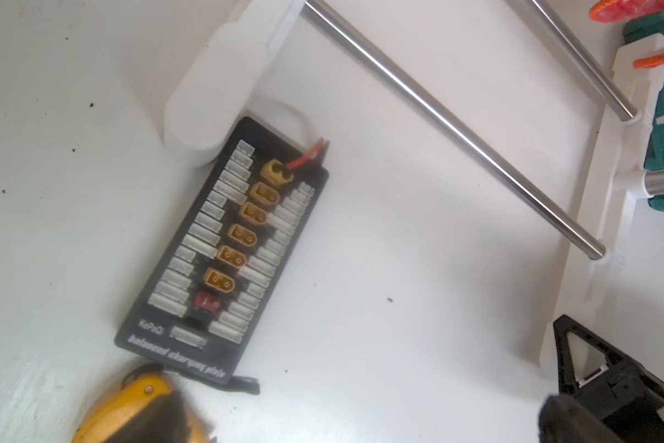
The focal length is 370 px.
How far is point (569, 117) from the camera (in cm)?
41.9
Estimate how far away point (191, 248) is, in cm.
21.5
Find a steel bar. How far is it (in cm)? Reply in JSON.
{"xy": [319, 12], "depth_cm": 27.7}
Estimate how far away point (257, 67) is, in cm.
23.5
